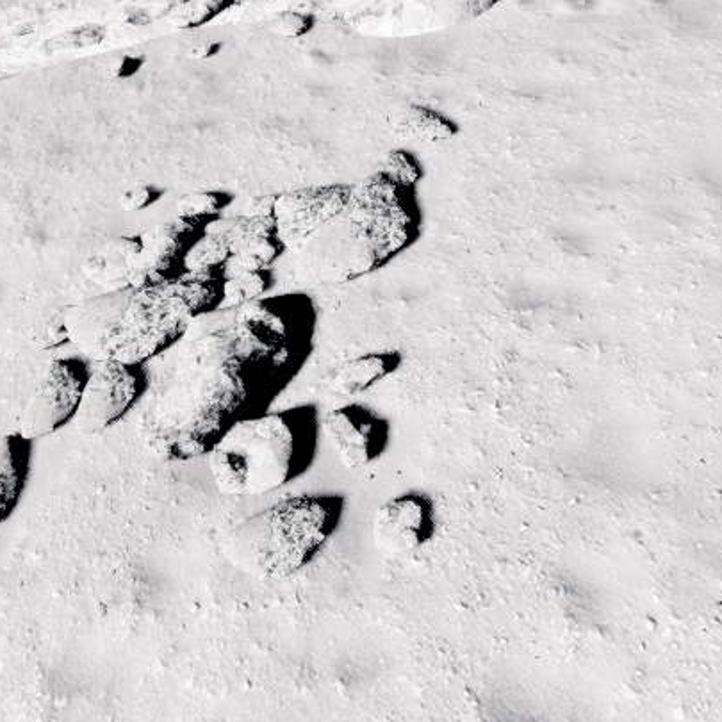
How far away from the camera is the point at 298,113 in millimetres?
10211

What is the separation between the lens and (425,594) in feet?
16.6

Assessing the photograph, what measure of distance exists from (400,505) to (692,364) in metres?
3.36

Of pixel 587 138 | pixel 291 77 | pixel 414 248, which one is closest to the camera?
pixel 414 248

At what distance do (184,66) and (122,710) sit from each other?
11.4m

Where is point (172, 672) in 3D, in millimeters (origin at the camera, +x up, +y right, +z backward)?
(-2943, -1754, -5269)

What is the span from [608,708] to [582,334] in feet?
12.2

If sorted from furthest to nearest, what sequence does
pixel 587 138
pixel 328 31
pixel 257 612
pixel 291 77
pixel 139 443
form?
pixel 328 31 > pixel 291 77 > pixel 587 138 > pixel 139 443 > pixel 257 612

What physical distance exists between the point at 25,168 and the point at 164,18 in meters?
4.89

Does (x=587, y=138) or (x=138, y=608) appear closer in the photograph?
(x=138, y=608)

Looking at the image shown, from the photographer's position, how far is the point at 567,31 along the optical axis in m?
9.90

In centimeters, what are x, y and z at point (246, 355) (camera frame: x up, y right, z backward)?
(3, -127, -667)

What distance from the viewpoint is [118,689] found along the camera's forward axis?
5317 mm

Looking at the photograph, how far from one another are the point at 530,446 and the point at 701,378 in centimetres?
188

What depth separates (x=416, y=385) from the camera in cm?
638

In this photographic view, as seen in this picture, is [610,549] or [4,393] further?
[4,393]

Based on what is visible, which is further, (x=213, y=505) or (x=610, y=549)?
(x=213, y=505)

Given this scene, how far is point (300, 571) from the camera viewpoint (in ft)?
18.0

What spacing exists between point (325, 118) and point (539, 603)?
8286 mm

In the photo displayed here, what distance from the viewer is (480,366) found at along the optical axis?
6.31m

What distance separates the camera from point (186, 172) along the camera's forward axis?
9.91 metres

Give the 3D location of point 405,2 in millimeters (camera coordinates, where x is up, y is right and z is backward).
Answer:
(6457, 876, -10980)

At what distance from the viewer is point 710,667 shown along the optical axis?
4.16 metres
